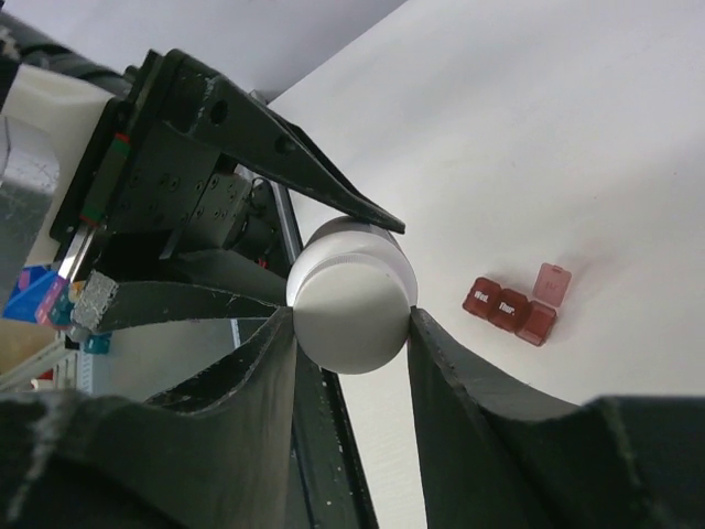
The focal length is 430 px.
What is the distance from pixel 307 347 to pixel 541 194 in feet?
1.315

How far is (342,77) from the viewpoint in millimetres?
678

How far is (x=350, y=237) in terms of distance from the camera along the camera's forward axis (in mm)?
158

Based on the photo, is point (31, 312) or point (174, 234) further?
point (31, 312)

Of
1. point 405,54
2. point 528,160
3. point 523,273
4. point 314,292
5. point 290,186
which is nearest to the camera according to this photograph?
point 314,292

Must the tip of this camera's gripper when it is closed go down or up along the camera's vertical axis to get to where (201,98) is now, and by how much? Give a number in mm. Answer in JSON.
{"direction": "up", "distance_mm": 67}

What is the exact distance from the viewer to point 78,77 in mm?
164

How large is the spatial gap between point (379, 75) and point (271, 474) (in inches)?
25.24

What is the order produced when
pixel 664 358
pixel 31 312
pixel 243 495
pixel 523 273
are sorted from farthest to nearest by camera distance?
1. pixel 31 312
2. pixel 523 273
3. pixel 664 358
4. pixel 243 495

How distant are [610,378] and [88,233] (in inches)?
16.29

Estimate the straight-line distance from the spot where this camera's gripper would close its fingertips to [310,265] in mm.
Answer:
24

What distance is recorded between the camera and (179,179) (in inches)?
6.30

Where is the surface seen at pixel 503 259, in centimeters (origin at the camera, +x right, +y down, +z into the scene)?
(15.8, -0.8, 46.4)

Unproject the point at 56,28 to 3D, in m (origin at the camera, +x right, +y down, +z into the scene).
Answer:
(-0.433, -0.344, 0.614)

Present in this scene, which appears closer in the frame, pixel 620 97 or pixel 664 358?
pixel 664 358

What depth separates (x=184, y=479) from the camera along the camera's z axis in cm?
5.5

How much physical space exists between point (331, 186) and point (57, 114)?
97 millimetres

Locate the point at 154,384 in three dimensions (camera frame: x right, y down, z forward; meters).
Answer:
(-0.323, 0.186, 0.681)

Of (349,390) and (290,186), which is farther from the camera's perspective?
(349,390)

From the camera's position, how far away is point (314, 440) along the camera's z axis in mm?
511

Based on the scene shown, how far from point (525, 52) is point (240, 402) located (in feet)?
1.911

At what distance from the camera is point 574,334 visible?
40.8 centimetres

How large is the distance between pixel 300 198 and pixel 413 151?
18.4cm

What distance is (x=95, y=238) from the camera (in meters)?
0.141

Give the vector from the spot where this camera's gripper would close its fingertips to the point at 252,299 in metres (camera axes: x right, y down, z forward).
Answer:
(-0.044, -0.003, 0.038)

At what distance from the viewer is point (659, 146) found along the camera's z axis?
420 millimetres

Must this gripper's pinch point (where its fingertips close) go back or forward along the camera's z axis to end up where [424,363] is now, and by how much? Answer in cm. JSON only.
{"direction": "back", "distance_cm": 4.6}
